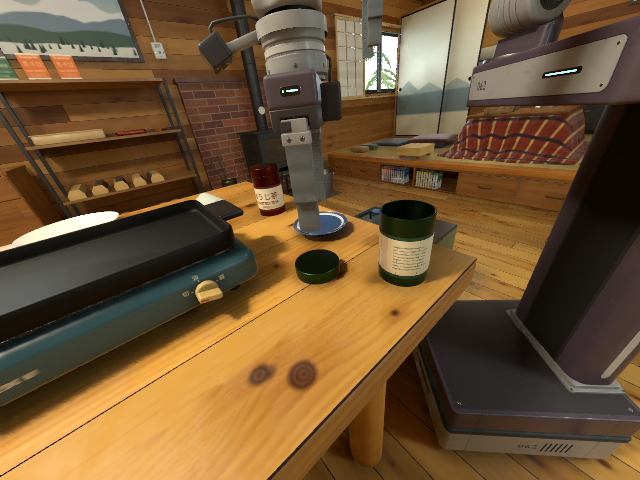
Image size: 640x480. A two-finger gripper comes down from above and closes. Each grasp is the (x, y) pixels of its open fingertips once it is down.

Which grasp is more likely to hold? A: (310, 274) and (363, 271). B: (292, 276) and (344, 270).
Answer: B

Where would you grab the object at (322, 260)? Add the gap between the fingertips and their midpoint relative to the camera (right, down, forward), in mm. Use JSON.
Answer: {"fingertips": [[291, 272], [344, 265]], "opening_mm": 90, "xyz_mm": [-3, 48, 381]}

